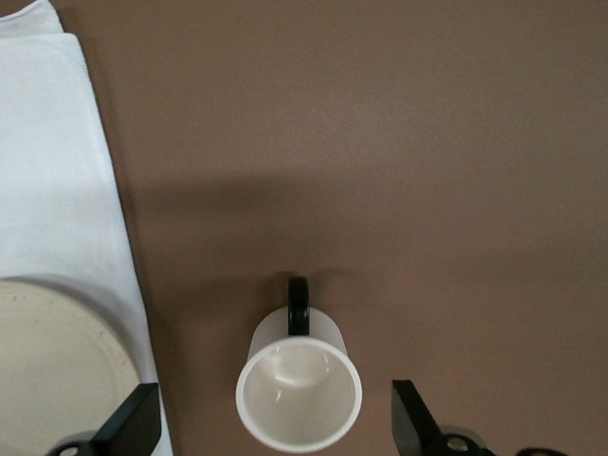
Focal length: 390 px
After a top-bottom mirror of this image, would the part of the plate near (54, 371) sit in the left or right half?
left

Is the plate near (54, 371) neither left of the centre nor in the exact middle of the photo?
no

